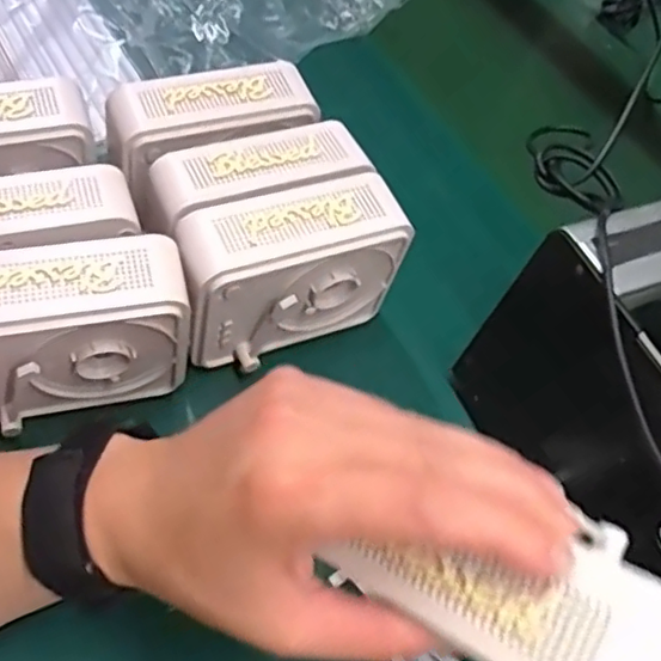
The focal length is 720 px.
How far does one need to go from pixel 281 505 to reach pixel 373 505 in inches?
1.08

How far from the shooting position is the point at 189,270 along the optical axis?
1.177ft

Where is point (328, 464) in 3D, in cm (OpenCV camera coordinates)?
(-0.1, 4.1, 22.8)

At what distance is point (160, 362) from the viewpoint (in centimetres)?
37.6

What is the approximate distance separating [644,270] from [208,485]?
0.697 ft

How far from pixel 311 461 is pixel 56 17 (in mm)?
439

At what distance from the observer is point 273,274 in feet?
1.206

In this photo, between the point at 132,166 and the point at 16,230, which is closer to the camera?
the point at 16,230

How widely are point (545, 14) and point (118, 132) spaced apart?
2.682 feet

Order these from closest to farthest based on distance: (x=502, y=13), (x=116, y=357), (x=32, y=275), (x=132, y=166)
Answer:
(x=32, y=275)
(x=116, y=357)
(x=132, y=166)
(x=502, y=13)

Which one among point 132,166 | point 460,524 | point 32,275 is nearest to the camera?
point 460,524

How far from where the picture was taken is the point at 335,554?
26.0cm

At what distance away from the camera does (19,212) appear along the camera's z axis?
1.119ft

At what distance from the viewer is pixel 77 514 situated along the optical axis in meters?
0.262

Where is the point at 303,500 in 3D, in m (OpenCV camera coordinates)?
(-0.009, 0.050, 0.218)

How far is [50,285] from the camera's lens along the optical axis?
0.323 m

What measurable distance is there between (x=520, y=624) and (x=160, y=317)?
0.648ft

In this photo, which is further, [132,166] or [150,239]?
[132,166]

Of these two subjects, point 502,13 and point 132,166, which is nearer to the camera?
point 132,166

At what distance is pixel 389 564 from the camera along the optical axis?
0.825 ft

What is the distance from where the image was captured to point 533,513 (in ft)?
0.761

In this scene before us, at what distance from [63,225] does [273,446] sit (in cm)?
18.3

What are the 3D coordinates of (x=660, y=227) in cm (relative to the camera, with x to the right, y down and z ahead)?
(15.0, -4.8, 34.6)
